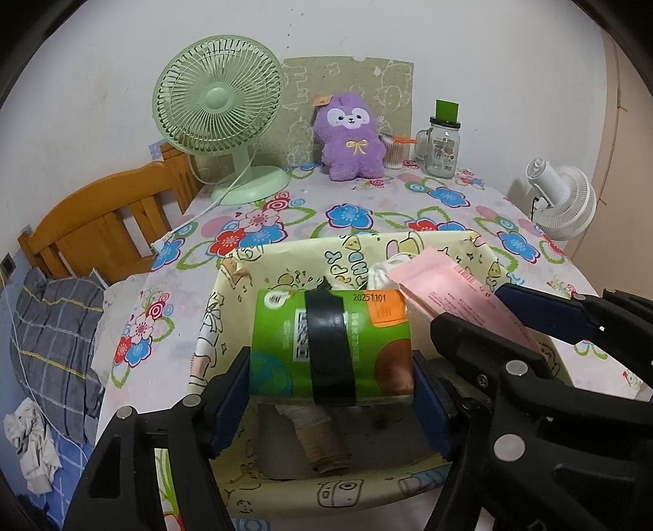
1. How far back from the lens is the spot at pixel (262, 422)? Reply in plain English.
It's about 16.2 cm away.
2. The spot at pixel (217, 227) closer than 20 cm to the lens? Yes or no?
no
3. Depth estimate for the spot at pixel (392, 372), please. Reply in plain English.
Roughly 10.0 cm from the viewpoint.
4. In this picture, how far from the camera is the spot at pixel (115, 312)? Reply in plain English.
38.4 cm from the camera.
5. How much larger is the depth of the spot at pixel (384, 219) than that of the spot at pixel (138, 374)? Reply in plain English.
The spot at pixel (384, 219) is 17.0 cm farther back.
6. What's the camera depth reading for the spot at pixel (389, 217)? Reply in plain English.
37.5 cm from the camera.
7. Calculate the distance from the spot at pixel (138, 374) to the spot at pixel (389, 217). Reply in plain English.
approx 39.9 cm
